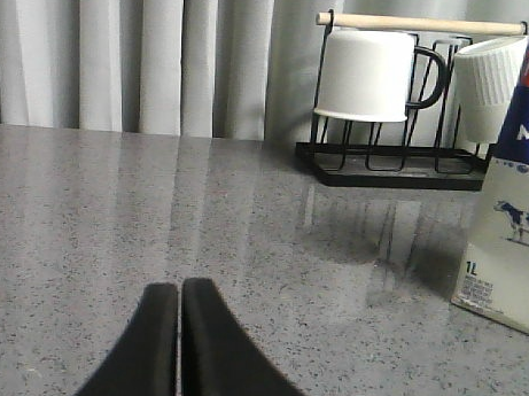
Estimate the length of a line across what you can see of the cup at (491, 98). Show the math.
Physical size ≈ 10.9 cm
Edge pixels: (491, 40), (491, 142)
Size in pixels = 142 - 40 = 102 px
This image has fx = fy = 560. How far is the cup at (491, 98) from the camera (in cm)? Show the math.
Distance from the camera = focal length · physical size / size in pixels = 560 · 10.9 / 102 = 59.8 cm
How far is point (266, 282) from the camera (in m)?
0.399
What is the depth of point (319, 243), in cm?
46.9
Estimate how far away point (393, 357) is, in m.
0.325
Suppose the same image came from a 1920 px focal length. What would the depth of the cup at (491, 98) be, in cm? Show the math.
Distance from the camera = focal length · physical size / size in pixels = 1920 · 10.9 / 102 = 205.2 cm
